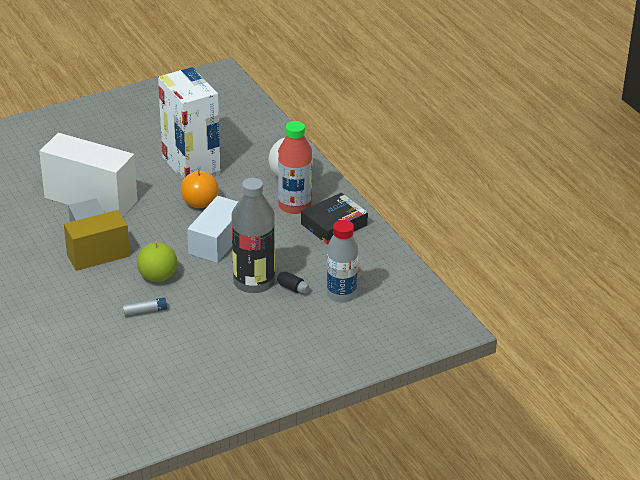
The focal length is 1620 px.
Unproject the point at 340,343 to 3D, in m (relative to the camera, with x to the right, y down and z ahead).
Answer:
(0.030, 0.152, 2.373)

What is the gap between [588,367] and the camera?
11.399ft

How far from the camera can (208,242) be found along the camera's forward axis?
250.2 centimetres

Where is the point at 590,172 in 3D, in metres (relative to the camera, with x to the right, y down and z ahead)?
(0.677, -0.169, 4.050)

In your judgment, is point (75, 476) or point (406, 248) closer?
point (75, 476)

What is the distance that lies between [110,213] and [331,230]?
0.346 meters

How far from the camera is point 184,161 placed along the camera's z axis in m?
2.657

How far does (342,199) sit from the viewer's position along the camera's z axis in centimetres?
260.9

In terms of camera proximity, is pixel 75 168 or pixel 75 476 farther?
pixel 75 168

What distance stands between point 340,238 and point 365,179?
1.640 meters

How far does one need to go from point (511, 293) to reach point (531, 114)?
75.1 cm

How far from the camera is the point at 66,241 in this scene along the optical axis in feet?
8.222

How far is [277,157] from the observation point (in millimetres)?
2651

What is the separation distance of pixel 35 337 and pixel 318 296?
16.81 inches

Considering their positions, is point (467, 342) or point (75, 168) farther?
point (75, 168)

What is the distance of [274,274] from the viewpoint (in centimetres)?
247.4

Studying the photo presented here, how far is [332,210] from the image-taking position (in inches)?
101.76
